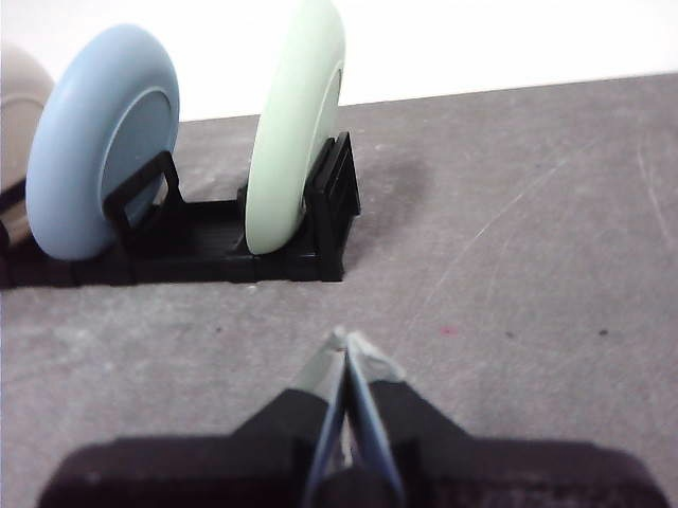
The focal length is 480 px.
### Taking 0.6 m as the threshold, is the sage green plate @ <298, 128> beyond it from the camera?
no

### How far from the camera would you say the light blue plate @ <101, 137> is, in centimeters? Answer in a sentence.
The camera is separated from the light blue plate @ <101, 137> by 33.2 cm.

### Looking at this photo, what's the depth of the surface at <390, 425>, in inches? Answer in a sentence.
The range from the camera to the surface at <390, 425> is 3.2 in.

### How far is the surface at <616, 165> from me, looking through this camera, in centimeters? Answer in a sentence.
The estimated depth of the surface at <616, 165> from the camera is 45.4 cm.

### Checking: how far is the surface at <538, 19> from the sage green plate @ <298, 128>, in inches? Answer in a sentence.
The real-world distance between the surface at <538, 19> and the sage green plate @ <298, 128> is approximately 20.7 in.

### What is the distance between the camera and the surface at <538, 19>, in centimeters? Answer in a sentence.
Looking through the camera, the surface at <538, 19> is about 65.5 cm away.

